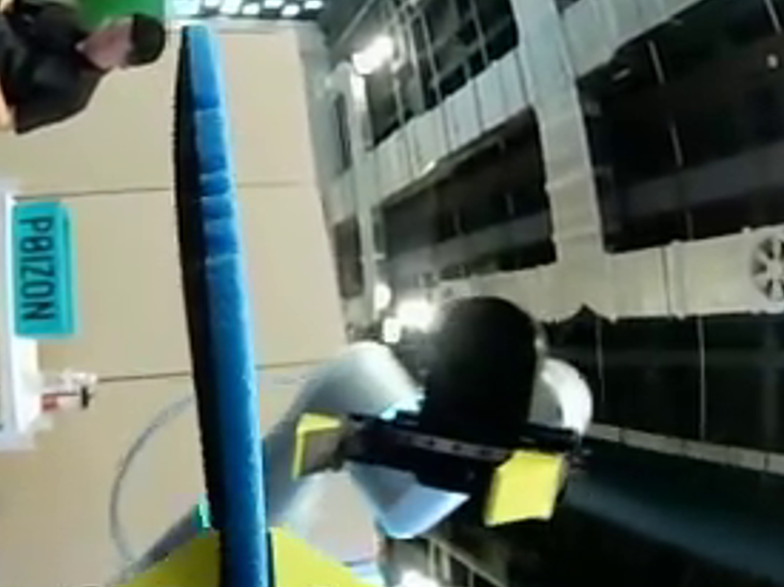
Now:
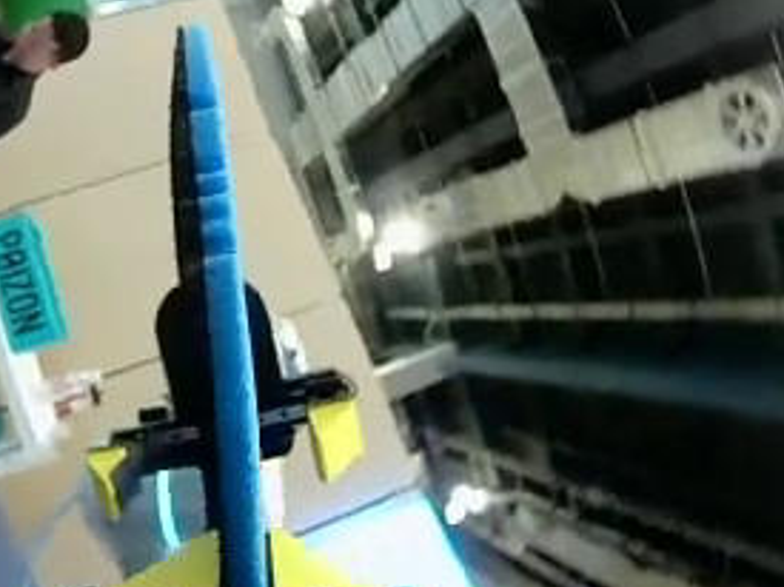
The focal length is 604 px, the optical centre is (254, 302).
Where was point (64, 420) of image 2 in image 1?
[48, 413]
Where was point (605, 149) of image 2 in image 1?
[633, 271]
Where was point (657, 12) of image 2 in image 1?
[713, 145]
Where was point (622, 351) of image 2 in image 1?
[605, 472]
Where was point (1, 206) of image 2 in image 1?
[40, 190]
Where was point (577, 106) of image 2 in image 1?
[615, 222]
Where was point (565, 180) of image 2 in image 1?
[587, 293]
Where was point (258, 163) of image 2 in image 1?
[290, 206]
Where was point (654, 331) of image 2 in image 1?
[640, 461]
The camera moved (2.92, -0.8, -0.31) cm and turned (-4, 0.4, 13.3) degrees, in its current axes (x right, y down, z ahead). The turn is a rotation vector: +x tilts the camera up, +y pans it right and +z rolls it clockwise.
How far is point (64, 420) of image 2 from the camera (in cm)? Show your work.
Same point in image 1: (48, 413)
Lens distortion: too large to triangulate
Depth ≈ 202.8 cm
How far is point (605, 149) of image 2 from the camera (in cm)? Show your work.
Same point in image 1: (633, 271)
Lens distortion: too large to triangulate
Depth ≈ 460.1 cm
